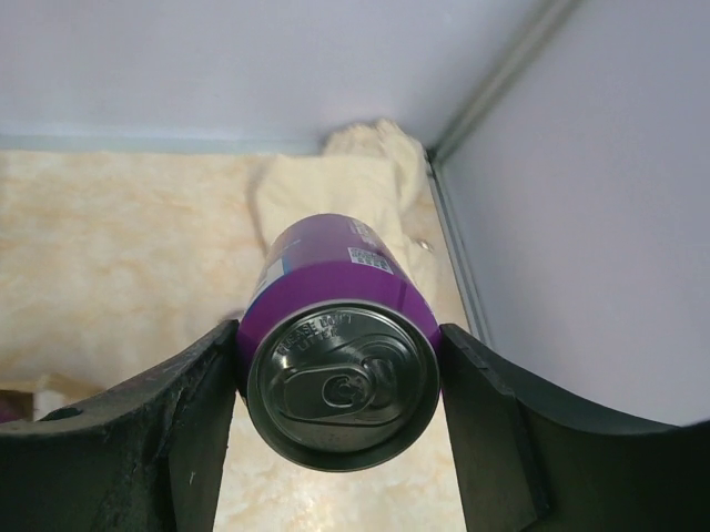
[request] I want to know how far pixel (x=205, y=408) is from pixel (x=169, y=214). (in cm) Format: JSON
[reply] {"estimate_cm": 47.8}
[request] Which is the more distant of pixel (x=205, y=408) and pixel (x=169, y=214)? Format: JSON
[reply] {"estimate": "pixel (x=169, y=214)"}
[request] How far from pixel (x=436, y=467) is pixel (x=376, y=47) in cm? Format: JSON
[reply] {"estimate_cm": 50.7}
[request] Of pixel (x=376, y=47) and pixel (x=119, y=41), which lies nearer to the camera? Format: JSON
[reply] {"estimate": "pixel (x=119, y=41)"}
